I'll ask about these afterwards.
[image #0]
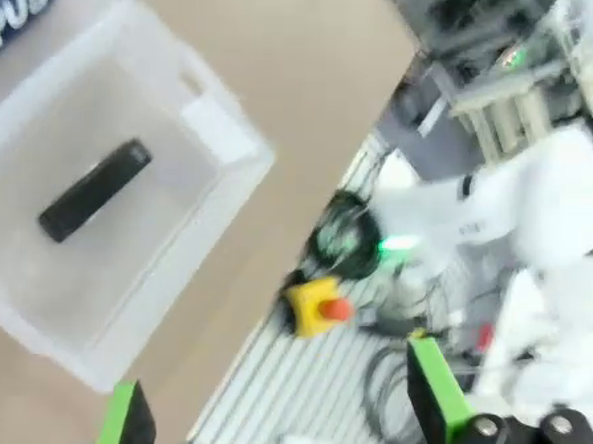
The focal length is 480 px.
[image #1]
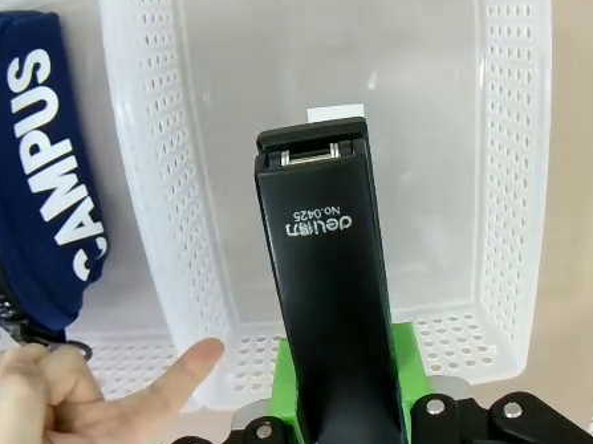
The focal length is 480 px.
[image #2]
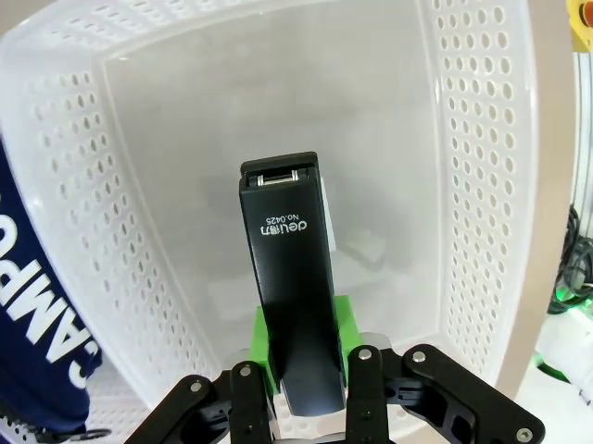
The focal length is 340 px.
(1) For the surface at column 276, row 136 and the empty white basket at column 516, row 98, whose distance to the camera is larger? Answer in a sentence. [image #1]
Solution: The empty white basket at column 516, row 98 is the farther one.
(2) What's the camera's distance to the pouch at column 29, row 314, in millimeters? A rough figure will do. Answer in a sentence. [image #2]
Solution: Its depth is about 156 mm.
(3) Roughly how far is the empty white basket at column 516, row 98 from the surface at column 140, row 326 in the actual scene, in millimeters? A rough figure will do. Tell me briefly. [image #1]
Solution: Straight line: 313 mm.
